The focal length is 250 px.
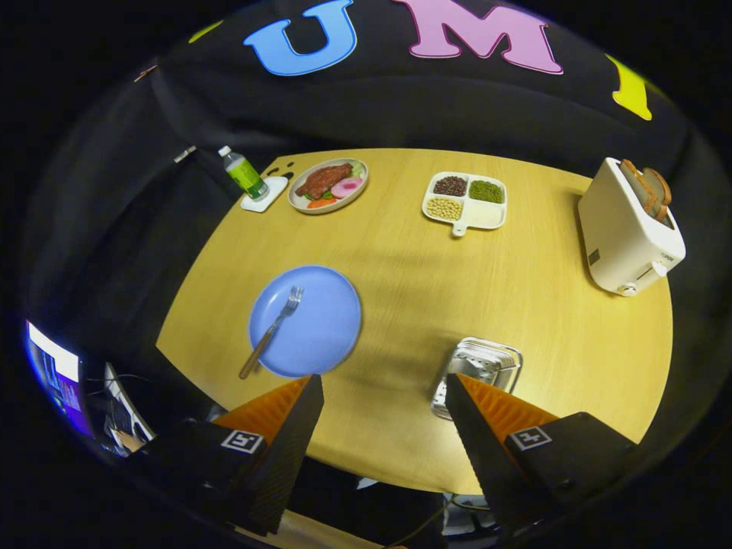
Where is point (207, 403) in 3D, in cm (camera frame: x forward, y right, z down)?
(84.4, -77.1, 67.6)

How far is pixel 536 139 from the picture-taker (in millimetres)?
444

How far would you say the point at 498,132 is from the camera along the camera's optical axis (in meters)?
0.483

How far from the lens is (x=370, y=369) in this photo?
331 mm

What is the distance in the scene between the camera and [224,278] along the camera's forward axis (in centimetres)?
52.1

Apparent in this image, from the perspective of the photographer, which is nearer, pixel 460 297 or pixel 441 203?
pixel 460 297

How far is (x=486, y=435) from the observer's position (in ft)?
0.235

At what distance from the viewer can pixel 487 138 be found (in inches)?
20.36

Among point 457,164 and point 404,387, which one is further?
point 457,164

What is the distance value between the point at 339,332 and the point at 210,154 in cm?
107.9

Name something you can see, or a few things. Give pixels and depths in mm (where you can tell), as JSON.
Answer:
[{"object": "white toaster", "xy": [621, 235]}, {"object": "wire cutlery holder", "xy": [483, 363]}, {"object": "metal fork", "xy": [271, 332], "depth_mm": 389}, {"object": "round blue plate", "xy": [320, 325], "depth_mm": 387}, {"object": "white coaster", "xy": [265, 194], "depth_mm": 651}, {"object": "round wooden table", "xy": [426, 306], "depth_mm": 361}]

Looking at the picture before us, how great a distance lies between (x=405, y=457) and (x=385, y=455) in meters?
0.028

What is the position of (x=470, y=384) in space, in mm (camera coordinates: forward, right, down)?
(118, 58, 70)

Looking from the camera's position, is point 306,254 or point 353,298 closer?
point 353,298

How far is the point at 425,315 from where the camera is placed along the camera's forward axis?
353mm

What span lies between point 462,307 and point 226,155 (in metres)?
0.686

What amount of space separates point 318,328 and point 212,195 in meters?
0.983

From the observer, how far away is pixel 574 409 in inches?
7.99
